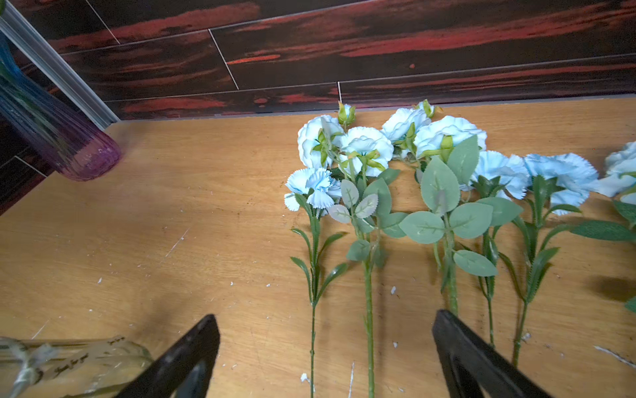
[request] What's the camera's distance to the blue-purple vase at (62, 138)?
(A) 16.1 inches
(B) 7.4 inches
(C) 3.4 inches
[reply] (A)
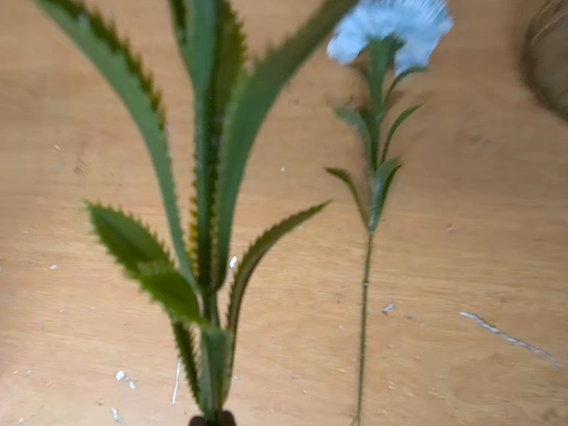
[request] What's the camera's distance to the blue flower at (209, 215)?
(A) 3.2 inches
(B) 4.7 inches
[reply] (A)
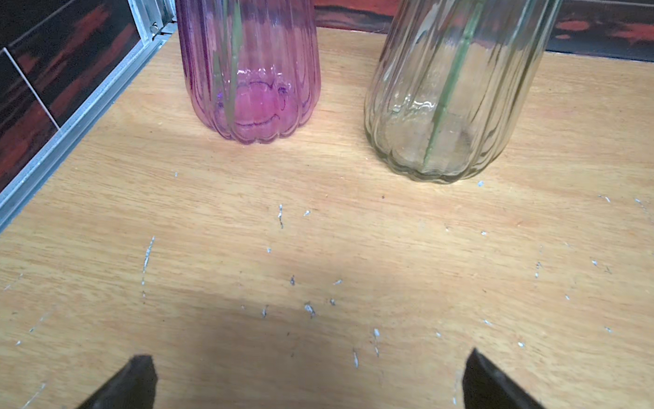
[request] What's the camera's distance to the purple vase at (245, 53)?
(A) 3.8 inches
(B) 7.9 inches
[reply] (B)
